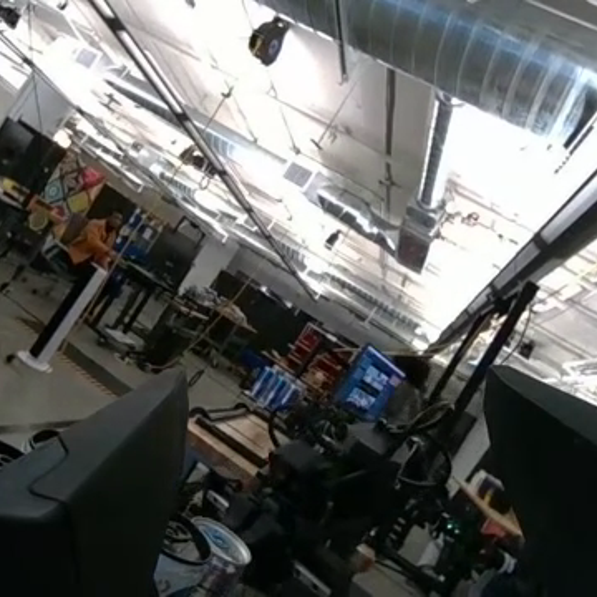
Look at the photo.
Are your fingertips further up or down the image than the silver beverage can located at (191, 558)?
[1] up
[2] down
1
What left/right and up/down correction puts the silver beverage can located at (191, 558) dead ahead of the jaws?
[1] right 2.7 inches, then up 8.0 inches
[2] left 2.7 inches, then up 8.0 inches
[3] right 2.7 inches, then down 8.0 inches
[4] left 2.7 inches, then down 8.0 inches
4
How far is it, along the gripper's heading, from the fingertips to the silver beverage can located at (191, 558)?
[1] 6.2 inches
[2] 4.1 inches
1
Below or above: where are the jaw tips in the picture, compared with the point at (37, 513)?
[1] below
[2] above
2
